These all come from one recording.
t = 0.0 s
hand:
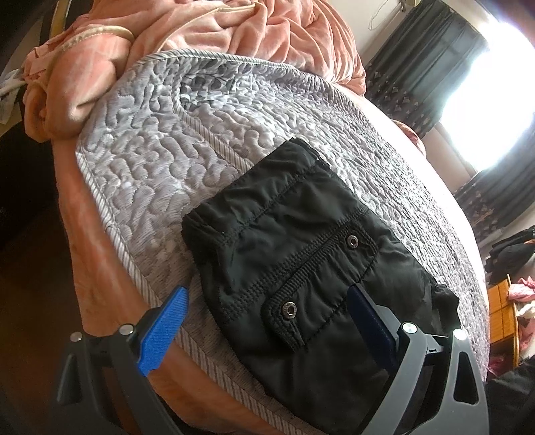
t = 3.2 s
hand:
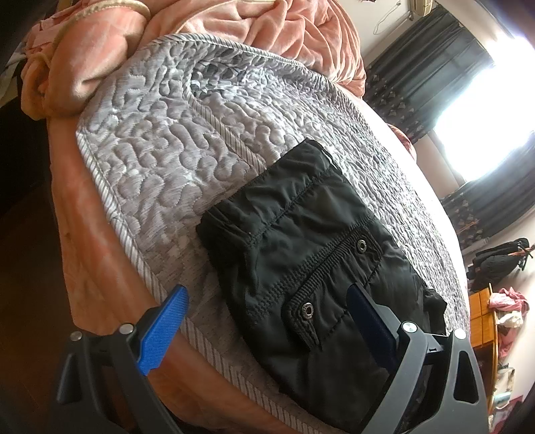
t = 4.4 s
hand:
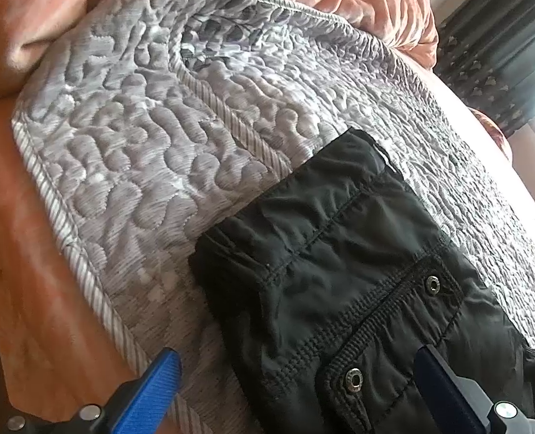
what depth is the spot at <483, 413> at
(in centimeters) The depth is 5.4 centimetres.
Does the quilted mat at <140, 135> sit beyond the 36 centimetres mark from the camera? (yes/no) No.
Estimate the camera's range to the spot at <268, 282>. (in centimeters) The camera is 11.8 centimetres from the spot at <268, 282>.
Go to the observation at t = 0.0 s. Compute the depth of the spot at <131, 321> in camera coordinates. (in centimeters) That's 11.8 centimetres.
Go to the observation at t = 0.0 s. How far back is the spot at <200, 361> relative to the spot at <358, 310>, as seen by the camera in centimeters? Close to 2.4 centimetres.
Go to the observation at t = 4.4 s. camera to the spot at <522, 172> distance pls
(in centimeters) 224.7 centimetres, roughly.
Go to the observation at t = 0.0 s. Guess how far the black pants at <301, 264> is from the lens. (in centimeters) The camera is 14.9 centimetres from the black pants at <301, 264>.
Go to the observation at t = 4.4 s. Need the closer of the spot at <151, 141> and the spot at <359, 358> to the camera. The spot at <359, 358>, I think.
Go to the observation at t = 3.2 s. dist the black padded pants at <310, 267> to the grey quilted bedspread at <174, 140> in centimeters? Just about 17.4 centimetres.
